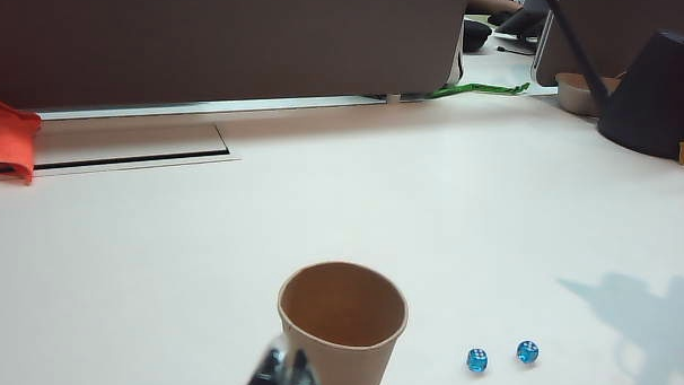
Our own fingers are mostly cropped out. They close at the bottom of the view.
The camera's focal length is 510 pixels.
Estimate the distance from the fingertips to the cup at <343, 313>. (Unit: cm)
Distance is 25.8 cm.
